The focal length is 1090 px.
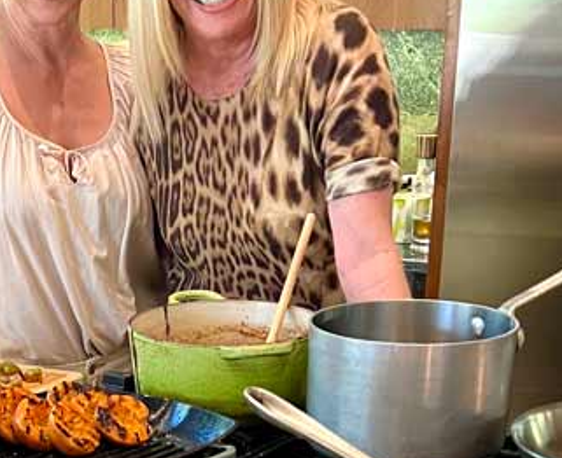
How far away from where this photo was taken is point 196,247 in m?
1.75

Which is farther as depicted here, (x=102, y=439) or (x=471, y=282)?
(x=471, y=282)

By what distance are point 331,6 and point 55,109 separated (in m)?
0.50

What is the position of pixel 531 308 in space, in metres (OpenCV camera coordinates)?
(0.55, 0.18, 2.51)

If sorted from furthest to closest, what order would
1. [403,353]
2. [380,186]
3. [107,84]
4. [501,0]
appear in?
1. [501,0]
2. [107,84]
3. [380,186]
4. [403,353]

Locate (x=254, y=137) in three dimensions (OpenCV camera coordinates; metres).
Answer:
(-0.04, -0.14, 1.66)

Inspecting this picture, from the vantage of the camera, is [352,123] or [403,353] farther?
[352,123]

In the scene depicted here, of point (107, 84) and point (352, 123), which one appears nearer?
point (352, 123)

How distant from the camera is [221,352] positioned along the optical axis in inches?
49.6

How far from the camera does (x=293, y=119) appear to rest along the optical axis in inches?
64.2

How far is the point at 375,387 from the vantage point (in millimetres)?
1078

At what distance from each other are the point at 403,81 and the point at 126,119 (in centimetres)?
161

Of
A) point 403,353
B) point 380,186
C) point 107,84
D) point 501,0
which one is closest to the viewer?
point 403,353

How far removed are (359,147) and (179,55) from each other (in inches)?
13.0

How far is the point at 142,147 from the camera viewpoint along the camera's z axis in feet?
5.91

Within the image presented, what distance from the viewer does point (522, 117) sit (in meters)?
2.46

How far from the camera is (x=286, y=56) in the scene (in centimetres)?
162

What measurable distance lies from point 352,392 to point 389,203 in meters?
0.54

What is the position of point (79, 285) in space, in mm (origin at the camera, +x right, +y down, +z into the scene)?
(-333, 94, 1773)

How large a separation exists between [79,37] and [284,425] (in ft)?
3.41

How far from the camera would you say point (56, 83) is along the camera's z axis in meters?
1.85

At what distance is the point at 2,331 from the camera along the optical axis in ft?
5.91

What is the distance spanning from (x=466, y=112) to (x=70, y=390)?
1525mm
